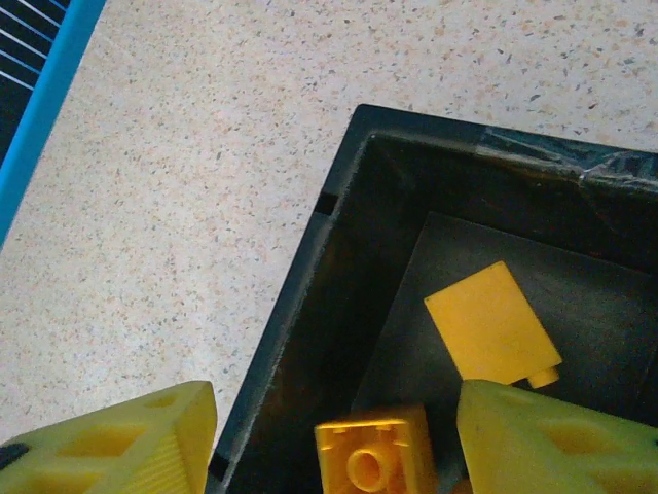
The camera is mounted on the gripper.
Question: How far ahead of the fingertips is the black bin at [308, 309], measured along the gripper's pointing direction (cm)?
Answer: Roughly 3.9 centimeters.

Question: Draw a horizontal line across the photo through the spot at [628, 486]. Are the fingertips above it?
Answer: Yes.

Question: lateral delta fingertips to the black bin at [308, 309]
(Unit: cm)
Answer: About 0.8 centimeters left, I think.

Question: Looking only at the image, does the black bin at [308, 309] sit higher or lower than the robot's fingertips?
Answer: The black bin at [308, 309] is higher in the image.

